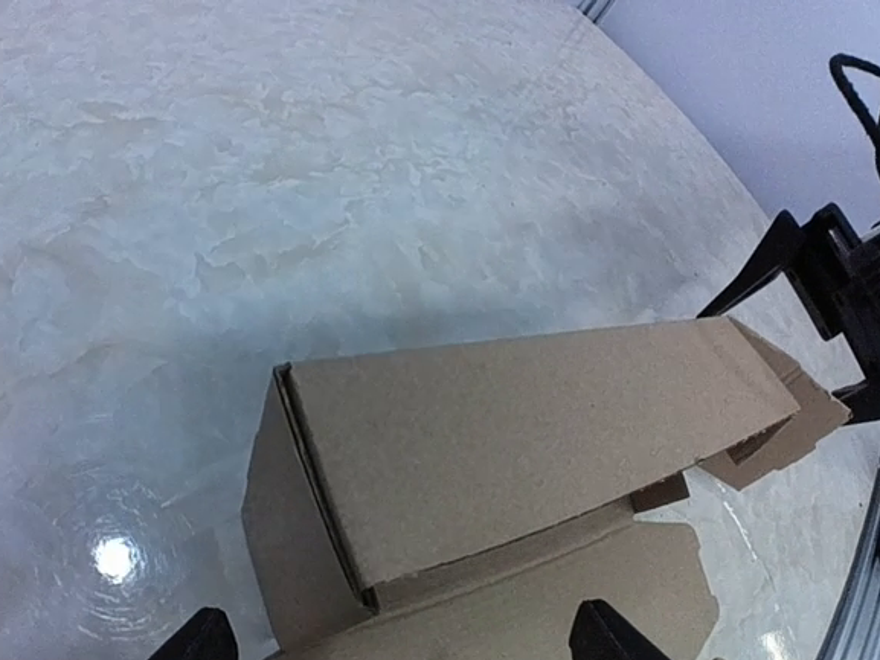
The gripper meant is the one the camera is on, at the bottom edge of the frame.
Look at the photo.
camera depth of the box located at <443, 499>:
4.1 in.
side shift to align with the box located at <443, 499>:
0.3 in right.
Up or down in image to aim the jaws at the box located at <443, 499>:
Up.
